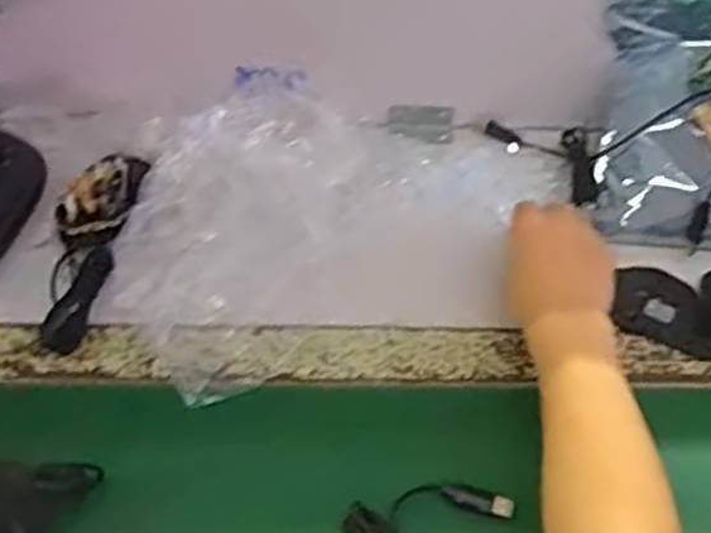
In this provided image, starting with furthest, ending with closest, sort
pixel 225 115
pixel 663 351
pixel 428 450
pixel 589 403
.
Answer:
pixel 225 115
pixel 663 351
pixel 428 450
pixel 589 403

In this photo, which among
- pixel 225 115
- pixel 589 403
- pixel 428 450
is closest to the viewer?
pixel 589 403

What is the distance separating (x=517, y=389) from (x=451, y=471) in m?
0.085

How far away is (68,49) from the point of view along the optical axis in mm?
752

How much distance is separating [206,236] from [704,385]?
0.398 meters

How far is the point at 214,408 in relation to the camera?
0.633 meters

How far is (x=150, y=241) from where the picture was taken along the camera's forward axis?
2.380ft

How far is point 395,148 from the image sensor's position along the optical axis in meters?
0.808

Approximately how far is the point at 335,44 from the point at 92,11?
0.679ft

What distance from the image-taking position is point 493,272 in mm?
731

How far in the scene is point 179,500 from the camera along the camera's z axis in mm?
586

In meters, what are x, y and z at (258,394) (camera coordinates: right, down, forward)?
(-0.069, 0.091, 0.645)

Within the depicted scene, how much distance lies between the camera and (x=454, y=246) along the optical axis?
74.4cm

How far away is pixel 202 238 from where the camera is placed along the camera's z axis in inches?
28.69

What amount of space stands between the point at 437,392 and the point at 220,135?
29.0cm

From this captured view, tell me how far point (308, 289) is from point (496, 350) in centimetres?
15.2

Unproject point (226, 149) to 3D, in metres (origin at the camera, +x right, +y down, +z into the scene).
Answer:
(-0.108, -0.098, 0.765)

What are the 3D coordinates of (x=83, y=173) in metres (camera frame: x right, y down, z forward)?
(-0.231, -0.079, 0.781)

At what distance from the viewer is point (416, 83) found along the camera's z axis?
2.779 ft

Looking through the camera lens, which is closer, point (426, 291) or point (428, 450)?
point (428, 450)

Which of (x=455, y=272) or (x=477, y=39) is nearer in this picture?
(x=455, y=272)

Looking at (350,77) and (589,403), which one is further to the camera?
(350,77)

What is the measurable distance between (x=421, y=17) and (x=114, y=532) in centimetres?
49.5
